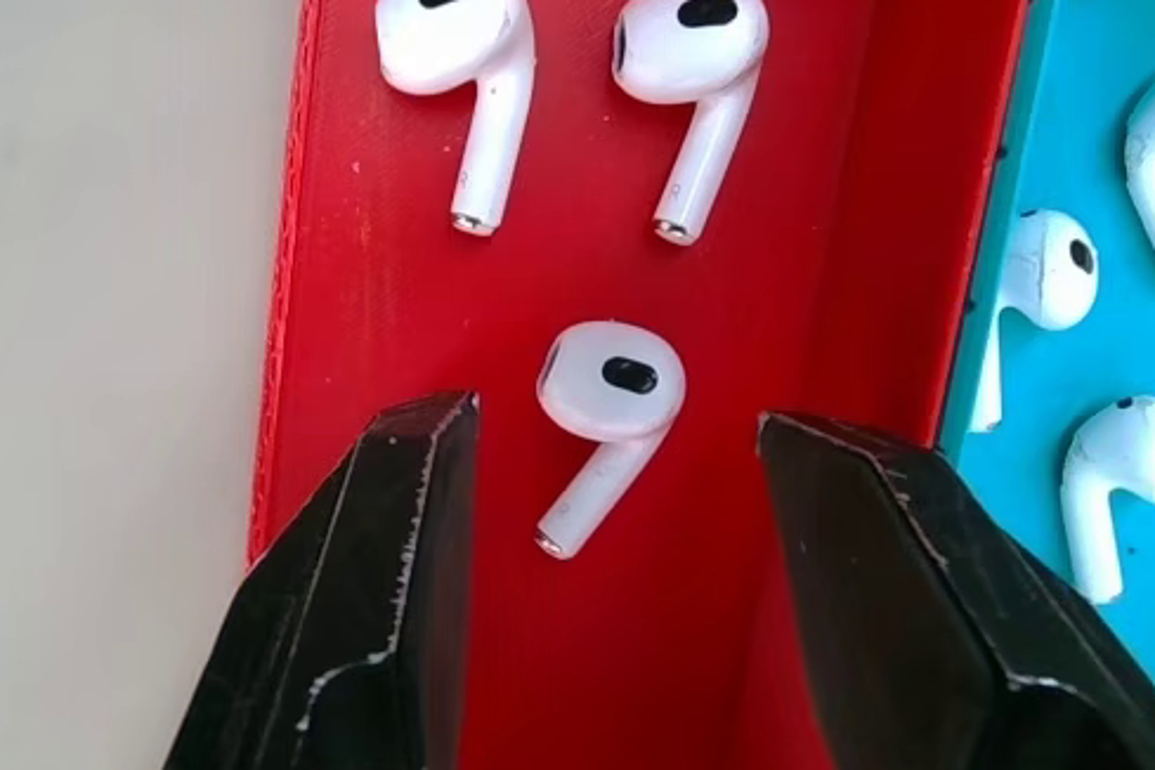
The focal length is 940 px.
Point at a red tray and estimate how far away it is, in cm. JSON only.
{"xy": [631, 667], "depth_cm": 13.0}
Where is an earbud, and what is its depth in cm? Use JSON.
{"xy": [454, 17], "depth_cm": 10.1}
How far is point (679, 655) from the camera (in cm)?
13.1
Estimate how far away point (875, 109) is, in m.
0.117
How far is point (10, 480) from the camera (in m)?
0.115
